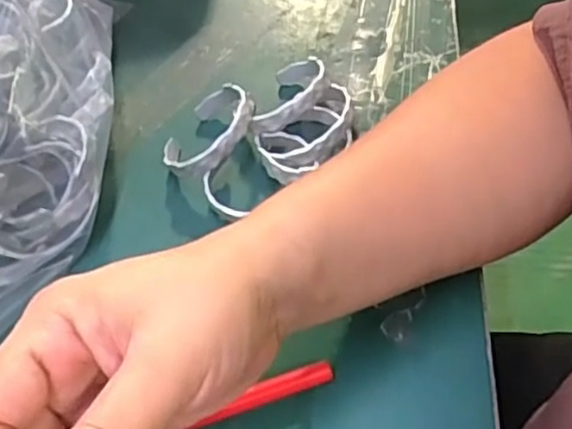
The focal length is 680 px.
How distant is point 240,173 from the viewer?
0.388 metres

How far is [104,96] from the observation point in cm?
38.9

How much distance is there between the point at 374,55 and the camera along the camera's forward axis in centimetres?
43.3

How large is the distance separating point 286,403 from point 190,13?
0.975 feet

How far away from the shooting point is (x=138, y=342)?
213 mm

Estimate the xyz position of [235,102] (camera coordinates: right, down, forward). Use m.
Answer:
(-0.030, -0.068, 0.403)

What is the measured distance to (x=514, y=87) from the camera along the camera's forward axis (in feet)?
1.025

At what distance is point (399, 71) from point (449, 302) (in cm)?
16.4

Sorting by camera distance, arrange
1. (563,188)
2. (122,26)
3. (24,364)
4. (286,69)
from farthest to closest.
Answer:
(122,26), (286,69), (563,188), (24,364)

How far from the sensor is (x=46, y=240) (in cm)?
36.8

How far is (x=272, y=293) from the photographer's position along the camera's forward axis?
0.811 ft

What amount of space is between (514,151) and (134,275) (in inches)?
6.70

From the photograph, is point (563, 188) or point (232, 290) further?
point (563, 188)

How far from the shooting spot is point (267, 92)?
1.407 feet

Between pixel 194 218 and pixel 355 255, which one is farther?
pixel 194 218

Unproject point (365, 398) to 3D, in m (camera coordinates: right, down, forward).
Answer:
(0.035, 0.078, 0.304)

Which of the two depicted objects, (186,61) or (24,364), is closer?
(24,364)

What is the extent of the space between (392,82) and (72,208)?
0.203 meters

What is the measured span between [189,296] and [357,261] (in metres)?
0.079

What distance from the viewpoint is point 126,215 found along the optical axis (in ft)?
1.260

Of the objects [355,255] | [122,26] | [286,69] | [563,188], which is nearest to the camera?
[355,255]

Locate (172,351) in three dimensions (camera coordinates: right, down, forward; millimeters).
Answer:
(-34, 40, 210)

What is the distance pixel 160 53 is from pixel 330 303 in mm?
261
